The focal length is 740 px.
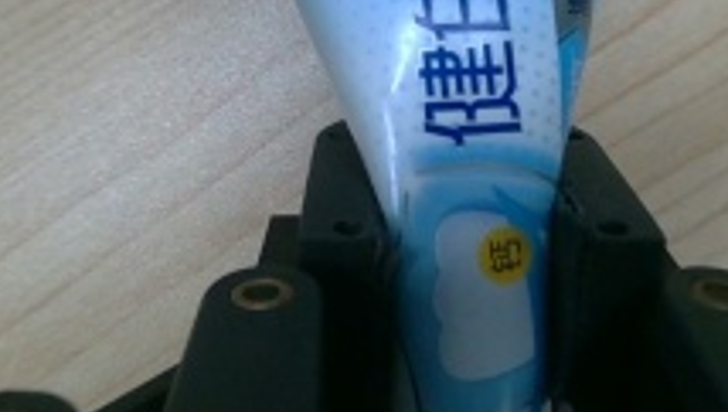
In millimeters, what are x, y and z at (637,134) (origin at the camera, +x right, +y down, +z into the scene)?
(48, -12, 127)

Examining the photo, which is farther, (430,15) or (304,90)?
(304,90)

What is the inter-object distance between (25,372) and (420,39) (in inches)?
3.95

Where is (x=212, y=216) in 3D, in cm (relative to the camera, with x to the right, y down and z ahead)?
(-2.7, 0.2, 13.2)

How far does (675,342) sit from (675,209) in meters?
0.065

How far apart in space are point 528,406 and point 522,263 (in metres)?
0.016

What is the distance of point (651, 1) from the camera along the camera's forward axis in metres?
0.124

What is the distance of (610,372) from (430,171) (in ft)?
0.095

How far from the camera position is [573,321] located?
80 millimetres

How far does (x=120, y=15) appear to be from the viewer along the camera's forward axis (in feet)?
0.422

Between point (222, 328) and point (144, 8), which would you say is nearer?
point (222, 328)

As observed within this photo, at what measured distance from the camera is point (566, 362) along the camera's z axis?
82 millimetres

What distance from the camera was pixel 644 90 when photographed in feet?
0.413

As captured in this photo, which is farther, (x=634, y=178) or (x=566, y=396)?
(x=634, y=178)

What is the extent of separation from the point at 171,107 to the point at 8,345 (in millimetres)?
52

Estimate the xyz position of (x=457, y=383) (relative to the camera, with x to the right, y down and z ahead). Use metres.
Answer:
(0.010, 0.019, 0.084)

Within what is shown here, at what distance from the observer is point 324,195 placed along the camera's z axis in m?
0.086

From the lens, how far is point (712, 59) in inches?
4.91

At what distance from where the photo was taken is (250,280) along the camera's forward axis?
7.5 centimetres

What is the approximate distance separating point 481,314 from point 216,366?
0.032 metres

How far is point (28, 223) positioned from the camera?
0.437ft
